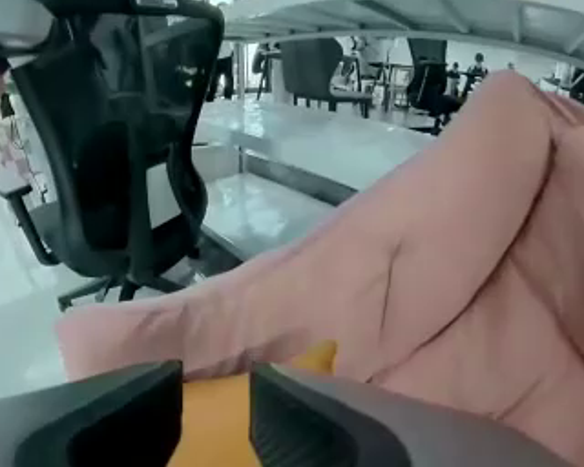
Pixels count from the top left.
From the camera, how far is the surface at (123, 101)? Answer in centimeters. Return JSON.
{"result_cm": 46.1}

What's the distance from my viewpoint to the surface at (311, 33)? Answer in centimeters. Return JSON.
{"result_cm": 110.7}

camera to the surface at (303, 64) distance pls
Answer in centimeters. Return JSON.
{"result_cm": 135.8}

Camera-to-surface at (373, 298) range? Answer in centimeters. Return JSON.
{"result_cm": 32.6}

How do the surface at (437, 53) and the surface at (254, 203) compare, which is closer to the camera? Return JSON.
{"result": "surface at (254, 203)"}

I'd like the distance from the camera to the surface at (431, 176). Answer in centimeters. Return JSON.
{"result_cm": 32.0}

